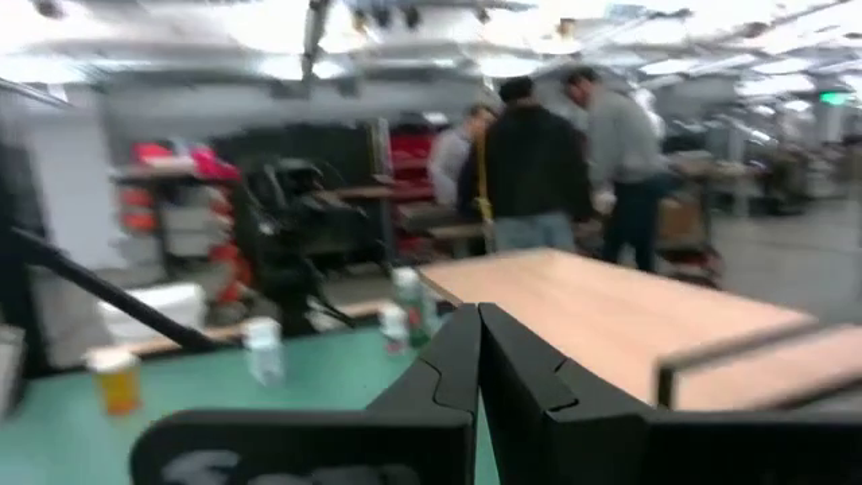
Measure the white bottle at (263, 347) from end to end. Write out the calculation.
Actual span: about 9.0 cm
Edge pixels: (261, 318), (266, 385)
Apparent span = sqrt((266 - 261)^2 + (385 - 318)^2) = 67 px
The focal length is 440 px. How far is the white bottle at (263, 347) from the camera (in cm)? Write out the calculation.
Distance from the camera = focal length * actual span / apparent span = 440 * 9.0 / 67 = 59.1 cm
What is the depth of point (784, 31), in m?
4.159
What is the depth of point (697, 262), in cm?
321.6
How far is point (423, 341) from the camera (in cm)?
68.3
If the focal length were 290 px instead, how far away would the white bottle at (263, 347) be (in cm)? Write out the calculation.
Distance from the camera = focal length * actual span / apparent span = 290 * 9.0 / 67 = 39.0 cm
